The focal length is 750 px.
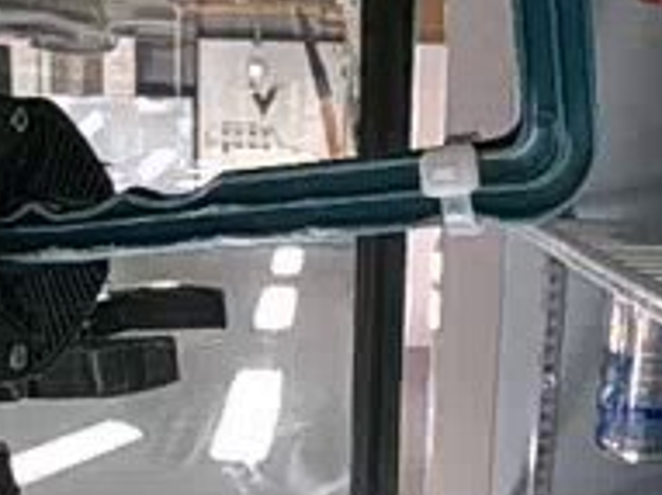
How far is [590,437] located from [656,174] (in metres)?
0.217

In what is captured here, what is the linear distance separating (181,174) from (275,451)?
0.855 ft

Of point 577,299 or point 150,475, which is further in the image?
point 150,475

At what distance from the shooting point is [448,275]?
58.1 centimetres

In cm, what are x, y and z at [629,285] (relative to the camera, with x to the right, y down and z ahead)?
(13.0, 1.7, 32.5)

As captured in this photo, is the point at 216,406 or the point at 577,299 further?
the point at 216,406

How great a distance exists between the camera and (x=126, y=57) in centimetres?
66.3

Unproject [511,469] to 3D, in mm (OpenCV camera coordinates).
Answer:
(147, 181, 612)

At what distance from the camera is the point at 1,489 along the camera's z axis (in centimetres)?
51.1

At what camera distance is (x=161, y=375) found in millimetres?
415

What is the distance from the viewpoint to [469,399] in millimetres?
601

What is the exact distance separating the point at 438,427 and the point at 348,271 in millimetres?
145

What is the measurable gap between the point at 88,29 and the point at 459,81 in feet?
1.104

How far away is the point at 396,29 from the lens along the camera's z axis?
0.556 m

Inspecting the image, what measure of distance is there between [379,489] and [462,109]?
12.31 inches

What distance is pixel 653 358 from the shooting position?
45.4 centimetres

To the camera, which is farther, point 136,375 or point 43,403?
point 43,403

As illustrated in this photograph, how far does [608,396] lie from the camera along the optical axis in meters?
0.473

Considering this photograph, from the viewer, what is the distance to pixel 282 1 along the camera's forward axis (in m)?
0.614

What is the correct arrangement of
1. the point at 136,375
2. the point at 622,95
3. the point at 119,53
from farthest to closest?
1. the point at 119,53
2. the point at 622,95
3. the point at 136,375

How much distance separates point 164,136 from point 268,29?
13.3 centimetres

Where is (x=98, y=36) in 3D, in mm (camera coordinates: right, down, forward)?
(-205, -188, 667)

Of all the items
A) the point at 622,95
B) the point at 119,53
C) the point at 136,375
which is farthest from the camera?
the point at 119,53
